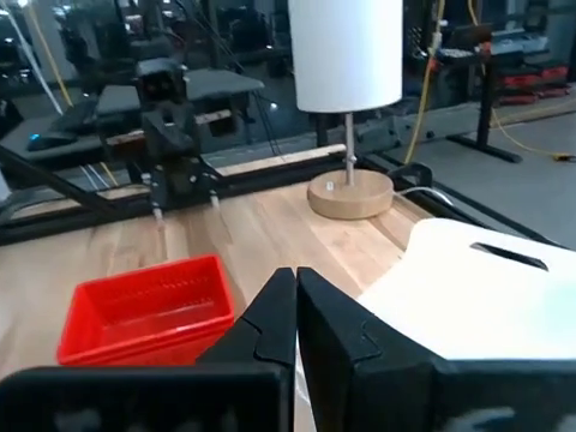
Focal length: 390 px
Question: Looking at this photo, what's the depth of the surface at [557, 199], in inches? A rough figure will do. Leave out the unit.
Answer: 96

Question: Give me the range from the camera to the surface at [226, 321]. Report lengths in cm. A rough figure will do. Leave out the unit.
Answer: 33

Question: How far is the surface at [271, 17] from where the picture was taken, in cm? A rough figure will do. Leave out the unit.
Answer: 336

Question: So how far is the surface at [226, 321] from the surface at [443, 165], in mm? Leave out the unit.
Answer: 3079

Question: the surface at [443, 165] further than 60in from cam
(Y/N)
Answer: Y

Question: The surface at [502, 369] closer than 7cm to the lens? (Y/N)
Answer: Y

